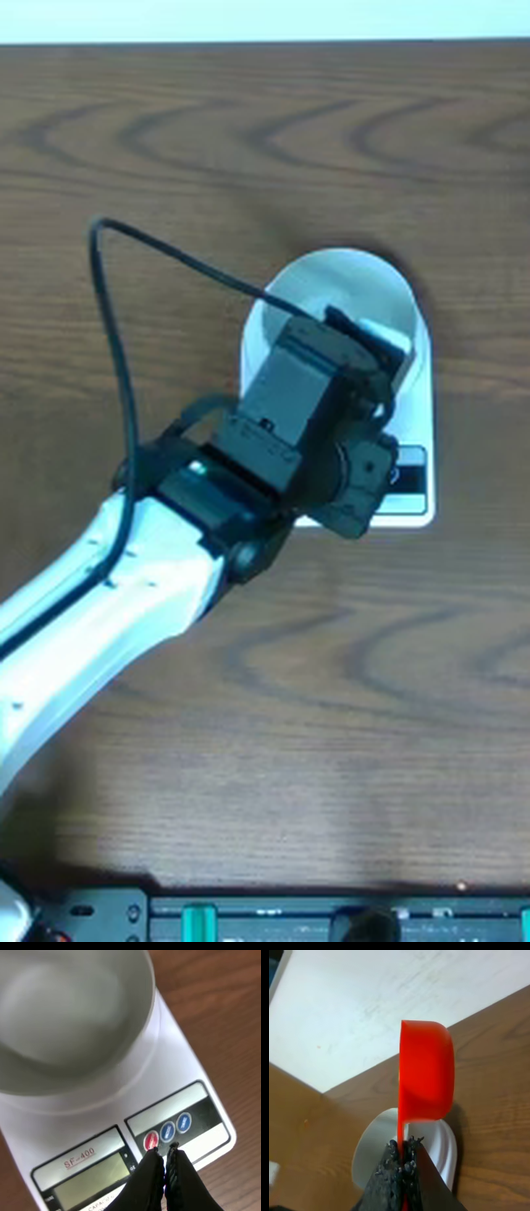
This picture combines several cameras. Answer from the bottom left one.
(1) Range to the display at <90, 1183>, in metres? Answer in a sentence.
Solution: The z-distance from the camera to the display at <90, 1183> is 0.174 m.
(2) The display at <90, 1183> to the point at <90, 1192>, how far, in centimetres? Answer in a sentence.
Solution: The display at <90, 1183> and the point at <90, 1192> sit about 0.6 cm from each other.
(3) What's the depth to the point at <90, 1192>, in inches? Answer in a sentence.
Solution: Measured from the camera, the point at <90, 1192> is 6.9 in away.
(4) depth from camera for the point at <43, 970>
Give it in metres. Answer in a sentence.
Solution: The camera is separated from the point at <43, 970> by 0.174 m.
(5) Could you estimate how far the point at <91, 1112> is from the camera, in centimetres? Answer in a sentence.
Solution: The point at <91, 1112> appears at a camera distance of 17.9 cm.
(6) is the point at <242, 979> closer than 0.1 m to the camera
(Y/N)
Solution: N.
